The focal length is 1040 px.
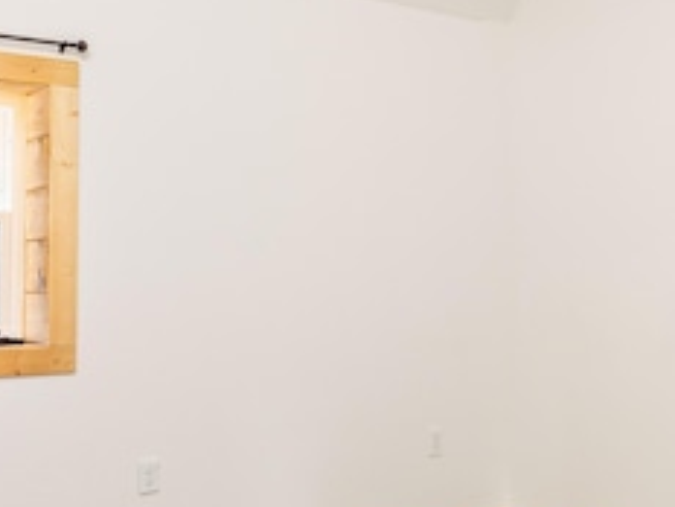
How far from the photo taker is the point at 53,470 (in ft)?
12.3

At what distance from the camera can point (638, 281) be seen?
404 centimetres

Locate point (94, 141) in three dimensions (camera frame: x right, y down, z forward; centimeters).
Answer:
(-84, -39, 384)

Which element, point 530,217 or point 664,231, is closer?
point 664,231

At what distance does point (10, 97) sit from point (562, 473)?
268cm

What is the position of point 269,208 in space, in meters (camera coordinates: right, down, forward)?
(-0.25, -0.18, 4.18)

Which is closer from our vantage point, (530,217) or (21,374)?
(21,374)

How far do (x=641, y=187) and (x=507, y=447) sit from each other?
142cm

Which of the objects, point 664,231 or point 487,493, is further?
point 487,493

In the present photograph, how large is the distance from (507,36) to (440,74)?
0.42 meters

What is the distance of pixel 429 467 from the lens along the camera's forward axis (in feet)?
14.9

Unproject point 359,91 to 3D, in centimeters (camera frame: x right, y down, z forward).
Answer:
(10, -68, 441)

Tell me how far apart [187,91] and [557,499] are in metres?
2.31

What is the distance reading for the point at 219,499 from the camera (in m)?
4.04

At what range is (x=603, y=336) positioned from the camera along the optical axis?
166 inches

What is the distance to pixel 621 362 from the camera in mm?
4136

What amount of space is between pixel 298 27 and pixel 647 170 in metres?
1.52

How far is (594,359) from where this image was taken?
4.27 meters

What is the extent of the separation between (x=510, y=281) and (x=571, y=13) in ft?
4.05

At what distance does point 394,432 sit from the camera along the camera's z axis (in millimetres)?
4462

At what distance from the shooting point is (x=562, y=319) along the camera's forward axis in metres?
4.45
